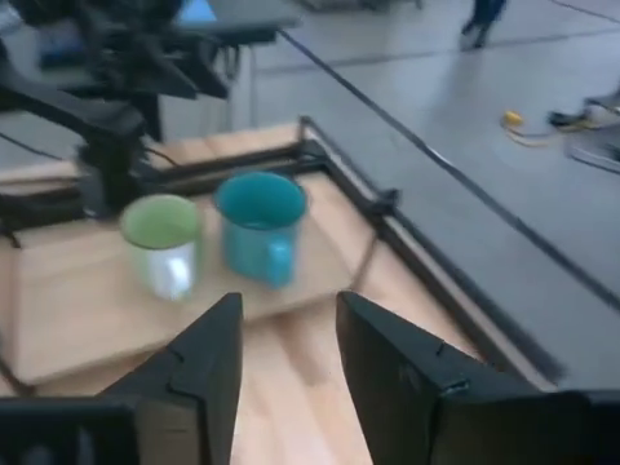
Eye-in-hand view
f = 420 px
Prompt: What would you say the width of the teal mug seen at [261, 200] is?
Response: 86 mm

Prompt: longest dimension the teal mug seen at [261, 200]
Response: 132 mm

